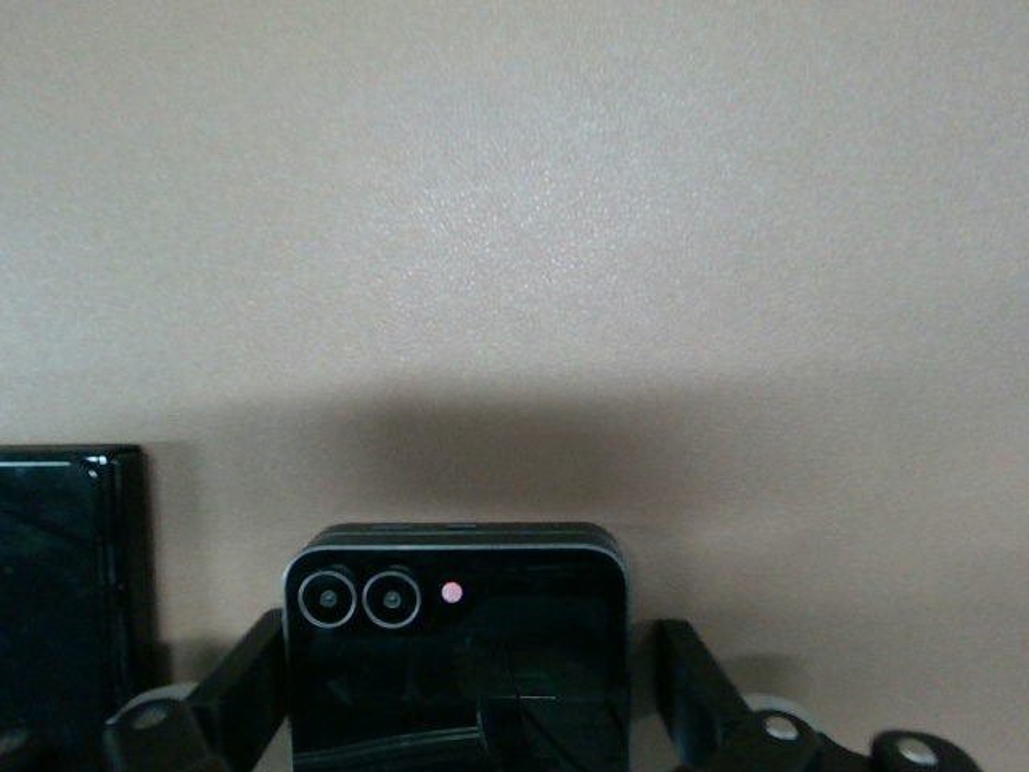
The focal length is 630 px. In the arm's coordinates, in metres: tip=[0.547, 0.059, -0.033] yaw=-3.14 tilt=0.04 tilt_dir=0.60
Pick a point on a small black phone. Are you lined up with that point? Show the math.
Small black phone: at (462, 647)
Spot straight below the gripper: (480, 628)
Gap right in the image ≈ 0.001 m
Gap up in the image ≈ 0.015 m, after correcting for the viewing angle (in raw pixels, the point is below the landing spot)
Image right, in the arm's axes = (cos(yaw), sin(yaw)) = (cos(-3.14), sin(-3.14)) = (-1.000, -0.002)
Image up, in the arm's axes = (-sin(yaw), cos(yaw)) = (0.002, -1.000)
Move = gap right · image right + gap up · image up = 0.001 · (-1.000, -0.002) + 0.015 · (0.002, -1.000) = (-0.001, -0.015) m
Goal = tip + move = (0.547, 0.059) + (-0.001, -0.015) = (0.546, 0.044) m
Length of the move = √((-0.001)² + (-0.015)²) = 0.015 m
Lined up (within 0.02 m)? 0.015 < 0.02, so yes
